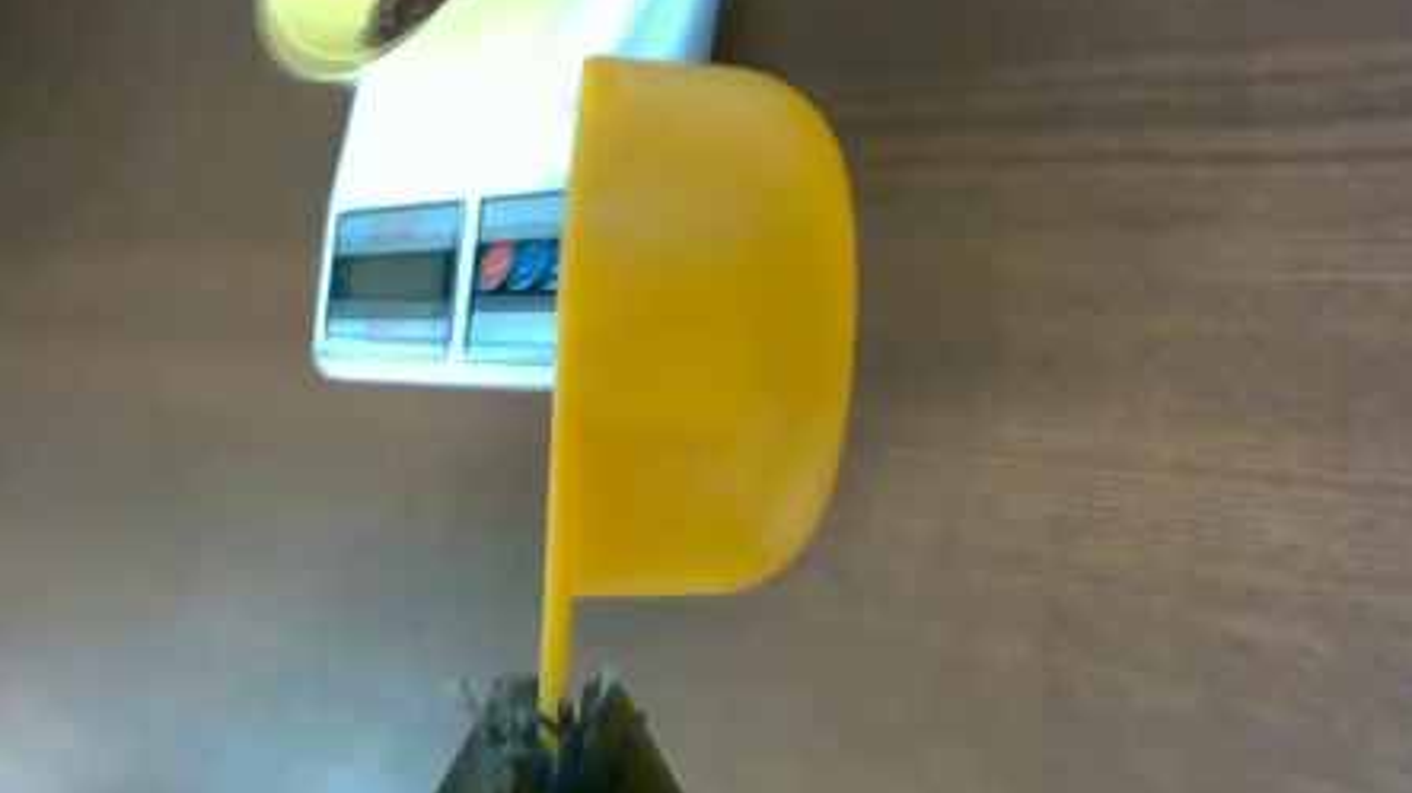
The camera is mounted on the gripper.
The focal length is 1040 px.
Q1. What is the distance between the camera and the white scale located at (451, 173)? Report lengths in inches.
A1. Estimated at 14.2 inches.

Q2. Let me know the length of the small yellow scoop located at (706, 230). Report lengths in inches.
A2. My estimate is 2.2 inches.

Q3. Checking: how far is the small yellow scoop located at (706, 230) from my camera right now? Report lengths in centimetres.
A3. It's 10.1 centimetres away.

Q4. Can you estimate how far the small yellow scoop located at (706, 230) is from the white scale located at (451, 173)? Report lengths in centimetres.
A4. That's roughly 27.0 centimetres.

